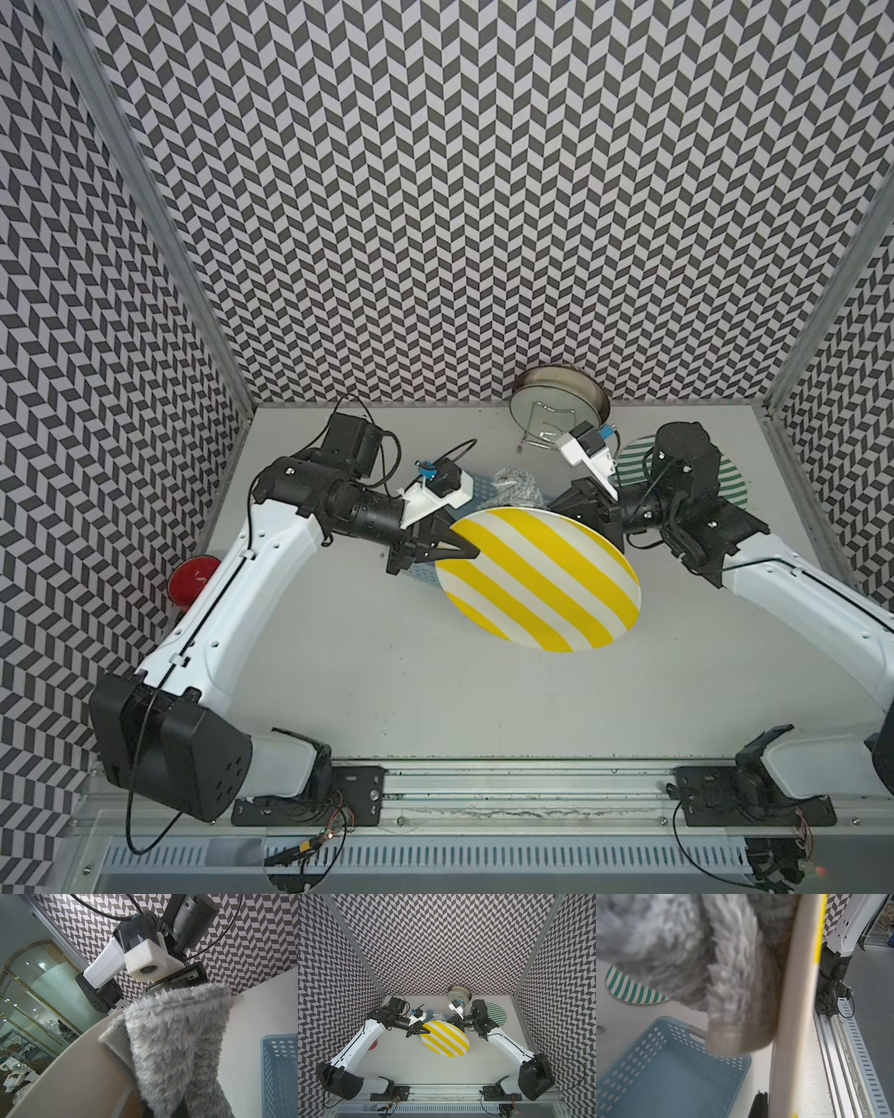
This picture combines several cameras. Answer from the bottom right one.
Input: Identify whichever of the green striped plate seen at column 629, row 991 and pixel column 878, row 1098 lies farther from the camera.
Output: The green striped plate seen at column 629, row 991.
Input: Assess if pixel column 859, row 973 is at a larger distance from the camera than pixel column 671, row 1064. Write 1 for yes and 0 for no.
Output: 1
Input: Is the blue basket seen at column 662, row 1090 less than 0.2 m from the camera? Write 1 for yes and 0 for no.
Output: 0
